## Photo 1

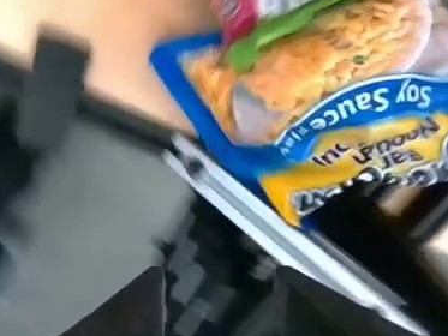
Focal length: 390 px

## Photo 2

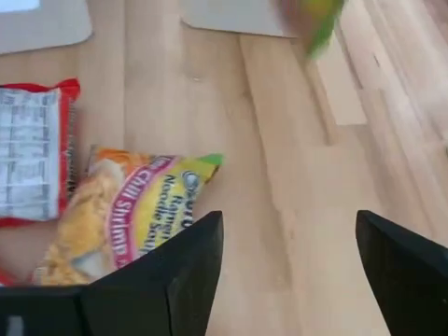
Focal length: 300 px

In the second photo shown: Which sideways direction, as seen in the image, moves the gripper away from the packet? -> Right.
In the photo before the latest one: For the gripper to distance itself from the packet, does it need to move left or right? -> Left.
